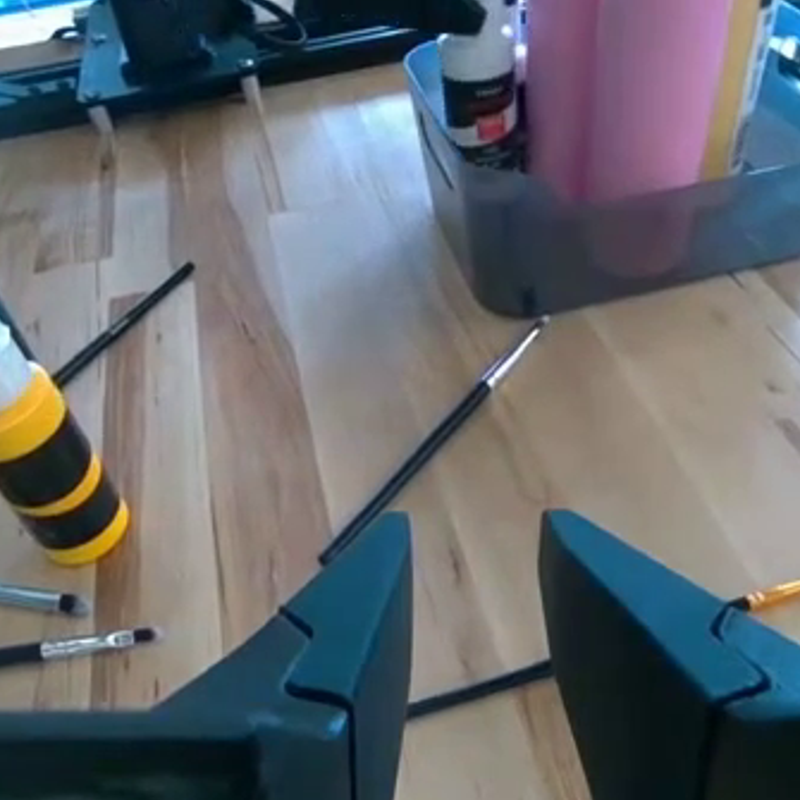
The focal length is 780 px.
<question>Is the yellow striped bottle seen at 13,431 left or right of the robot hand?
A) right B) left</question>
<answer>B</answer>
<question>Is the white-capped small bottle seen at 481,106 at a distance of less than 58 centimetres from the tips of the gripper fingers?
A) Yes B) No</question>
<answer>A</answer>
<question>Is the yellow striped bottle seen at 13,431 beyond where the jaws end up after a 27 centimetres advance along their pointing direction?
A) Yes B) No</question>
<answer>B</answer>
